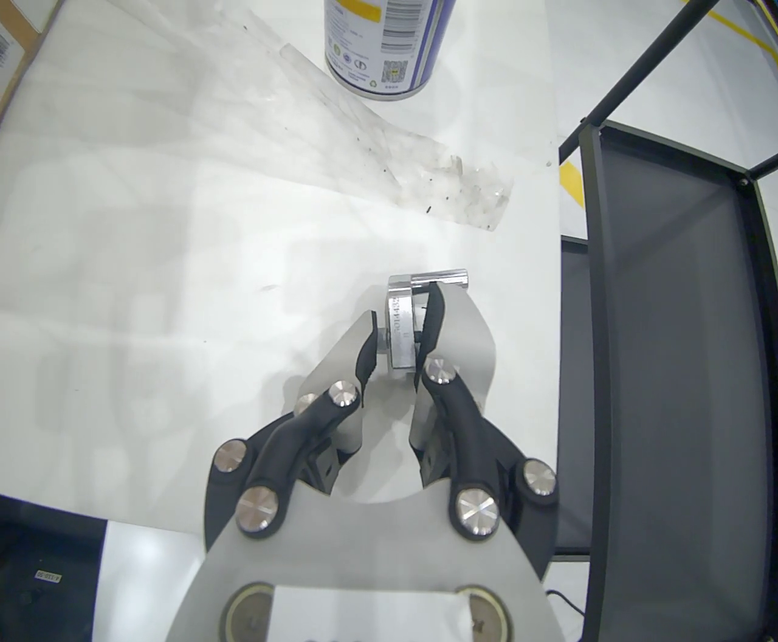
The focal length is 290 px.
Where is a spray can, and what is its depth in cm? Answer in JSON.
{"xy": [390, 43], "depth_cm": 12.9}
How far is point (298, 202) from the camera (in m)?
0.15
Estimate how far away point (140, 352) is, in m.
0.13
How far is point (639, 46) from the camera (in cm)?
106.7
